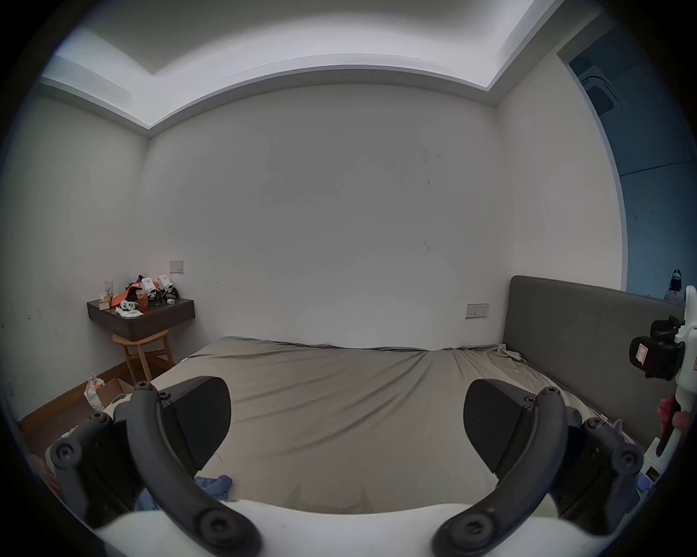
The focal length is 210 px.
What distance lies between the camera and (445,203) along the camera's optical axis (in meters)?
1.13

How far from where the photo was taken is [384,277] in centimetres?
119.8

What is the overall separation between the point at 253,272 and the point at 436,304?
1157 millimetres

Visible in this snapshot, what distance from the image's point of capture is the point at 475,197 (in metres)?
1.11

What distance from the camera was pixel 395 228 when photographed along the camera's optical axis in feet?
3.82

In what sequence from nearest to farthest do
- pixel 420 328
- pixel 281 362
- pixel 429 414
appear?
pixel 429 414 → pixel 281 362 → pixel 420 328

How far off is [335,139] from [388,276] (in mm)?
917

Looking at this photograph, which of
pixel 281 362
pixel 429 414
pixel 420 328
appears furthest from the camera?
pixel 420 328

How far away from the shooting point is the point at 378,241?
1178mm

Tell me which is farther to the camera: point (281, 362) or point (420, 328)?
point (420, 328)

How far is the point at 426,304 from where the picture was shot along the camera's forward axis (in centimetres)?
120.3

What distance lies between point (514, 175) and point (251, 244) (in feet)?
6.05

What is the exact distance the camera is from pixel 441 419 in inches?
23.37

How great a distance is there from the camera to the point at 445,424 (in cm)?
56.6

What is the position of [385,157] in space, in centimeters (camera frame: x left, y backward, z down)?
(-22.0, -111.8, -73.4)

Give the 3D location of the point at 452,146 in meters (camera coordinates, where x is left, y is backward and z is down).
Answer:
(-0.676, -1.080, -0.862)

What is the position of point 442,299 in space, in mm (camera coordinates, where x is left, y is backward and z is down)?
(-577, -1194, 132)

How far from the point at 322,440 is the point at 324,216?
108.8 cm

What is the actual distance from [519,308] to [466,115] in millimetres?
1382

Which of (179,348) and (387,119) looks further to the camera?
(179,348)

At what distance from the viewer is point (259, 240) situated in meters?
1.21

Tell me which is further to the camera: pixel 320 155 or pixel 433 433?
pixel 320 155

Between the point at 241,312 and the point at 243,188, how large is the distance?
82.0 cm
